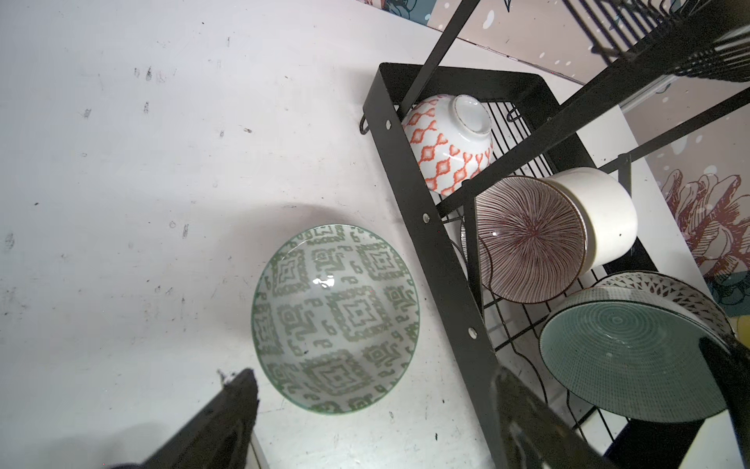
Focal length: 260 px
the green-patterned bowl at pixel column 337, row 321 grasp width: 117mm.
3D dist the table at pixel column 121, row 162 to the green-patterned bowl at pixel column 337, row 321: 215mm.
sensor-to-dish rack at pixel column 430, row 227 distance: 228mm.
